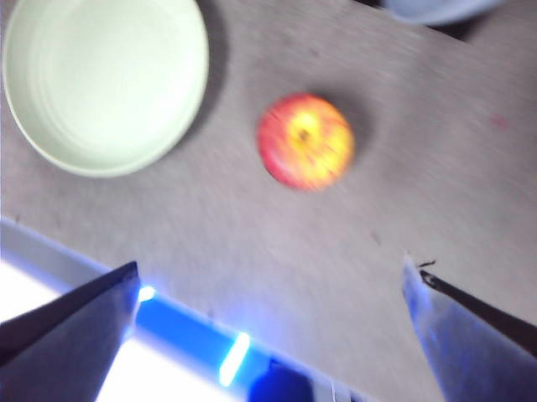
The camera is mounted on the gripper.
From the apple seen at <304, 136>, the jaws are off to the left as seen in the photo.
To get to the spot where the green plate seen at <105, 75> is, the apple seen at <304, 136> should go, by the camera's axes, 181 millimetres left, 72 millimetres up and 90 millimetres forward.
